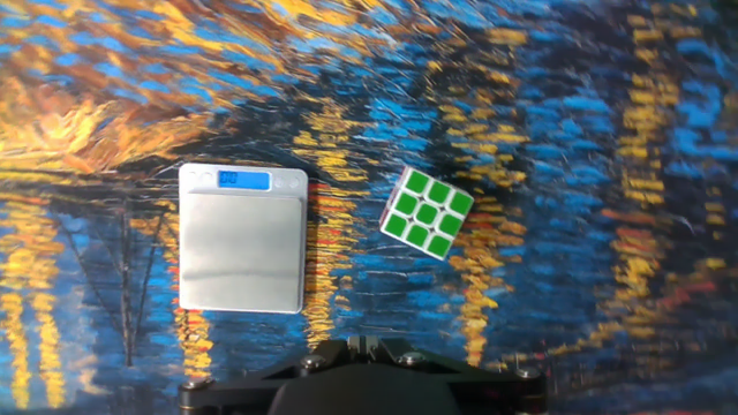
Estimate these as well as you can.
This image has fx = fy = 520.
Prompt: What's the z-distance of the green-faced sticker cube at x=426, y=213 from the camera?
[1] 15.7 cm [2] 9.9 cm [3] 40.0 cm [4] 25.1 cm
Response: [3]

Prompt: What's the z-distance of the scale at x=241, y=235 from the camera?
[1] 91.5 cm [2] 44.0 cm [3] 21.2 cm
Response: [2]

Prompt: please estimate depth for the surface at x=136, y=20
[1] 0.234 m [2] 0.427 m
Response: [2]

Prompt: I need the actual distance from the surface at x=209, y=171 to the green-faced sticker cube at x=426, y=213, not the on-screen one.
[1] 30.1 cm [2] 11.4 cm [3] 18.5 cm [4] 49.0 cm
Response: [3]

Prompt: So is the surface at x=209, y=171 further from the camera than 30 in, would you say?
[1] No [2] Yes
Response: [1]

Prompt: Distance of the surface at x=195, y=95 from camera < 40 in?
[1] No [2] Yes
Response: [2]

